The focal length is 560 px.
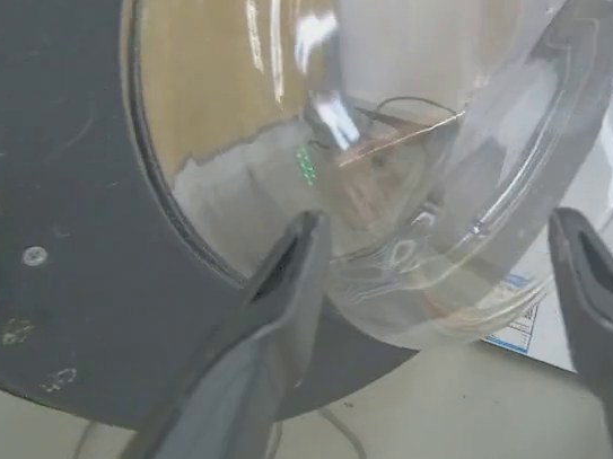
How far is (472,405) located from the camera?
67.9 centimetres

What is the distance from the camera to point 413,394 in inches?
27.90

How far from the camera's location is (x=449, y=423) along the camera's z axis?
66.7cm

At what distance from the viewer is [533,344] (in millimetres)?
658

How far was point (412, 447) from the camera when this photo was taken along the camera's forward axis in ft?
2.126

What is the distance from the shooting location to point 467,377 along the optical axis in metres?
0.715

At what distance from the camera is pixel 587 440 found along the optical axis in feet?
2.005
